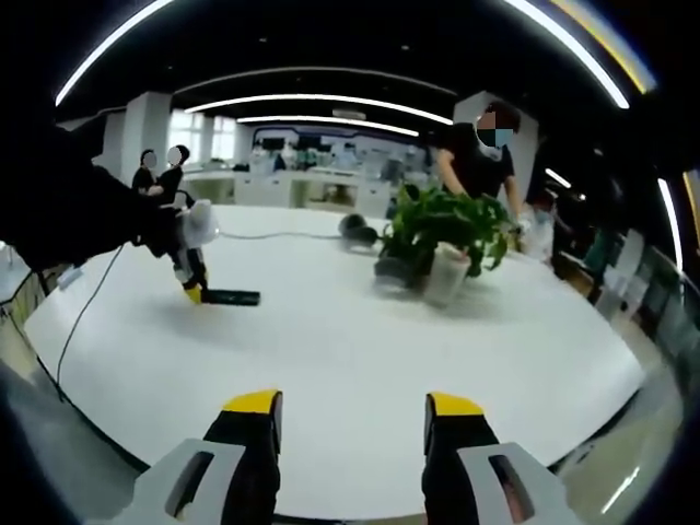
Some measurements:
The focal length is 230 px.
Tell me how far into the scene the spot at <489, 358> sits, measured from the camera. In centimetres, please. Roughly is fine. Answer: ~38 centimetres
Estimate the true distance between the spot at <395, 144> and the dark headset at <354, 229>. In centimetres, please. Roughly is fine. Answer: ~378 centimetres
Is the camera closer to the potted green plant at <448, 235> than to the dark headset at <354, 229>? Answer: yes
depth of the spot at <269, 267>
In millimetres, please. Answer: ~565 millimetres
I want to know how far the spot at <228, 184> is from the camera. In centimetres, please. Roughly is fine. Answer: ~269 centimetres
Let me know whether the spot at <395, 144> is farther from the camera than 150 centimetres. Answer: yes
